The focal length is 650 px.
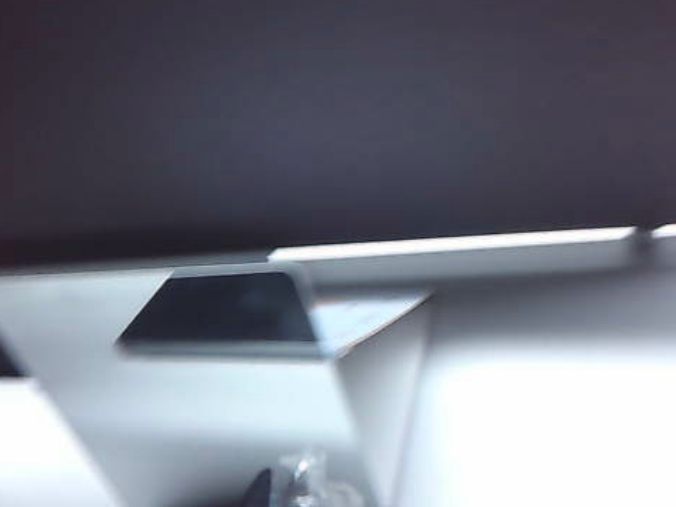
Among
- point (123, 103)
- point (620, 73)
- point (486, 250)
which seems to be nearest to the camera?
point (620, 73)

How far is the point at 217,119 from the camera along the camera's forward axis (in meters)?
0.530

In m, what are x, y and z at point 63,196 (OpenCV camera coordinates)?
(-0.264, -0.055, 0.628)

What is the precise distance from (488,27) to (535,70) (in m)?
0.048

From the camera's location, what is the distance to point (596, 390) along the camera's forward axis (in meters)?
0.475

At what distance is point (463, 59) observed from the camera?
45.5 centimetres

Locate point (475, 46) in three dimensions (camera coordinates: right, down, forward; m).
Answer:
(0.096, -0.145, 0.447)

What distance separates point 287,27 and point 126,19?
124mm

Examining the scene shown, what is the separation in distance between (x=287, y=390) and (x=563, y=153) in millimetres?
295

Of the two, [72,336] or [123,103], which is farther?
[123,103]

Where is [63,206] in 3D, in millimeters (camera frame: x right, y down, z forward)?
(-268, -46, 638)

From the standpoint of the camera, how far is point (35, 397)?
624 mm

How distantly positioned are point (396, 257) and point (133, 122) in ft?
0.899

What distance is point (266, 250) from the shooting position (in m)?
0.630

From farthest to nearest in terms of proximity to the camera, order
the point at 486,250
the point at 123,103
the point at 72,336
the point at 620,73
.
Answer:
the point at 486,250 > the point at 123,103 > the point at 620,73 > the point at 72,336

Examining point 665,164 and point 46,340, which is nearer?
point 46,340

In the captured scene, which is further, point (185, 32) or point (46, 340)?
point (185, 32)

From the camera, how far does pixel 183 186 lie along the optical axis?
1.942 ft

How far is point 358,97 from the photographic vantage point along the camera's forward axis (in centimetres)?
49.3

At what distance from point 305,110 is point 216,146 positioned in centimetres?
9.0

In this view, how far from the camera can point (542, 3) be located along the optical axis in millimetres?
418

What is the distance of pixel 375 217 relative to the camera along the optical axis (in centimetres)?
58.0

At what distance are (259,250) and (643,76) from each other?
364 mm
